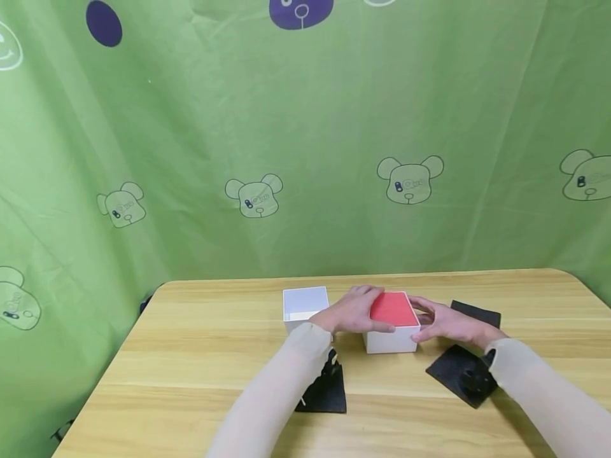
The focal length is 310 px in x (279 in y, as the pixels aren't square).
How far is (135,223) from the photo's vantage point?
2.301ft

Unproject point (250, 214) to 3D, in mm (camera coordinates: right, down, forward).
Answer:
(-127, -36, 689)

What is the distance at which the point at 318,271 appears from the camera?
81.9cm

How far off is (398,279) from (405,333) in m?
0.240

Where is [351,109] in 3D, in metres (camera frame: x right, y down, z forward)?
(0.081, -0.240, 0.564)

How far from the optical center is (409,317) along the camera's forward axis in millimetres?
571

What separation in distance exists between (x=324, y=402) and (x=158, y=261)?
0.550 m

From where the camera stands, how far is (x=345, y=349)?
0.617 m

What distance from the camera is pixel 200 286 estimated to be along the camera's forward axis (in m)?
0.822

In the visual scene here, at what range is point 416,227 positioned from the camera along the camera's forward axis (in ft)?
2.356

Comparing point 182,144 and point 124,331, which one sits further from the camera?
point 124,331

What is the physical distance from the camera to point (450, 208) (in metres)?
0.687

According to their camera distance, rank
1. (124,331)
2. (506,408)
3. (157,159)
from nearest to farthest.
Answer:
(506,408) < (157,159) < (124,331)

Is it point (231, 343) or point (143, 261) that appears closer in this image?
point (231, 343)

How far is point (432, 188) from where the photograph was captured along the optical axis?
656 mm

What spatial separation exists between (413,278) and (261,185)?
0.445 m

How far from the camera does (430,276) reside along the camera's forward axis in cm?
78.5

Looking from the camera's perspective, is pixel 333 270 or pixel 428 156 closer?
pixel 428 156

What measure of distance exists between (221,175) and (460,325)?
53.2cm

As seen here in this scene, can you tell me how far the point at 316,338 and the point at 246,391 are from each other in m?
0.125

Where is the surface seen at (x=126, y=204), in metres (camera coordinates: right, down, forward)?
(-0.415, -0.064, 0.670)

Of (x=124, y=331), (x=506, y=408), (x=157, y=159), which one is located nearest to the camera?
(x=506, y=408)

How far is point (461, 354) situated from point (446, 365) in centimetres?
3.8
